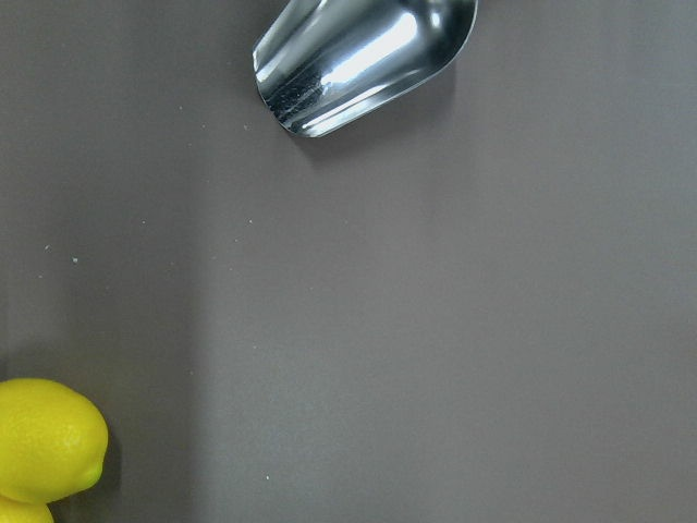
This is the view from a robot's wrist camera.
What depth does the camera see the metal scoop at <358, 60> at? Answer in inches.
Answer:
about 12.6 in
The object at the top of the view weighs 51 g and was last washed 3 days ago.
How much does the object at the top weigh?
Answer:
51 g
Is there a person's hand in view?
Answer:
No, there isn't.
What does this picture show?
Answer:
A shiny metal scoop lies near the top of a plain grey surface, with yellow lemon-like fruit at the lower left.
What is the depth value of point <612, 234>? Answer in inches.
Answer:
about 14.5 in
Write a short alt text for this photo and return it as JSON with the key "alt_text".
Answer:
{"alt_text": "A shiny metal scoop and yellow lemon-like fruit on a grey surface"}
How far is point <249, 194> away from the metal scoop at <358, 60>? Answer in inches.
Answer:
about 4.5 in
